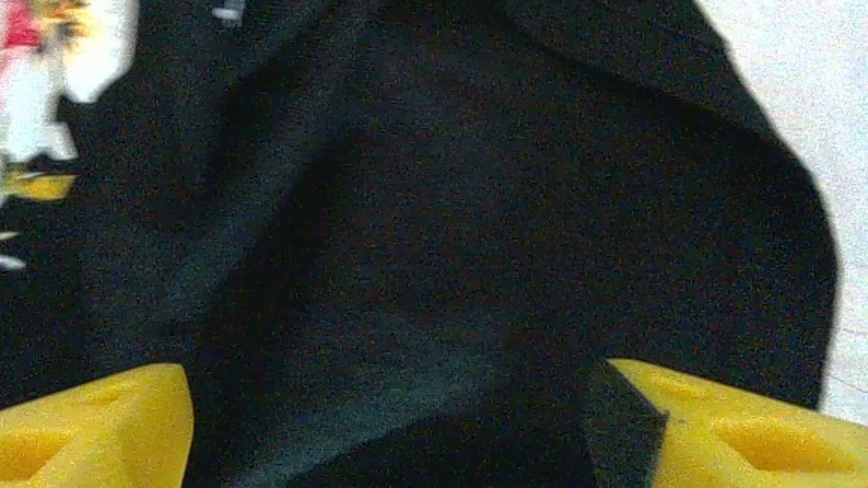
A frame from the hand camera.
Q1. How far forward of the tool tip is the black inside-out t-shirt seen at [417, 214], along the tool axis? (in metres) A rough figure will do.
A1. 0.04 metres along the approach axis.

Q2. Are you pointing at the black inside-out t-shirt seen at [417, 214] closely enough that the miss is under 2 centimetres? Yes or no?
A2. Yes

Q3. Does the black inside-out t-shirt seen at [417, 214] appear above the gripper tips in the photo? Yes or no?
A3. Yes.

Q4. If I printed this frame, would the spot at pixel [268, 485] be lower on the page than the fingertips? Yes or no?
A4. Yes.

